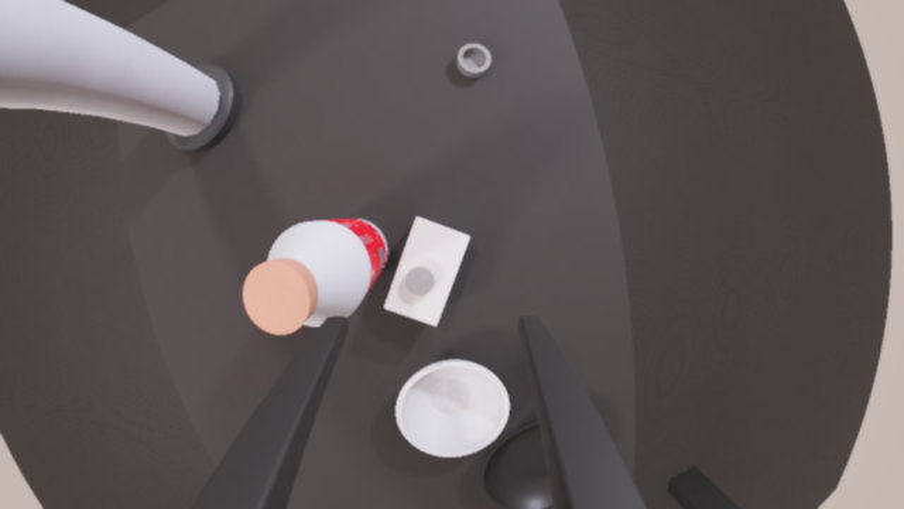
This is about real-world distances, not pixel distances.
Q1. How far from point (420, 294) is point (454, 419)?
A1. 15.0 cm.

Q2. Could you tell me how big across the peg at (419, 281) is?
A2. 2.2 cm.

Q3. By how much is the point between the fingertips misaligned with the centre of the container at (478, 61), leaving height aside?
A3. 19.1 cm.

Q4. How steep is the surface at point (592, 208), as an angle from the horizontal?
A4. 0°.

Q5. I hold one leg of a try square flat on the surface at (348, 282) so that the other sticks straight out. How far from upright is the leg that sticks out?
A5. 66°.

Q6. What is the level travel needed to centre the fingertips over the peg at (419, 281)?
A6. 1.1 cm.

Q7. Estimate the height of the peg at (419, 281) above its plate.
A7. 0.7 cm.

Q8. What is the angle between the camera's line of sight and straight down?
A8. 8°.

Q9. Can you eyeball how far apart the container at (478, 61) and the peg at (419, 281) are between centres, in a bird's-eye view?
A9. 20.1 cm.

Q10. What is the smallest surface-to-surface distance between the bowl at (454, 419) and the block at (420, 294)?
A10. 3.6 cm.

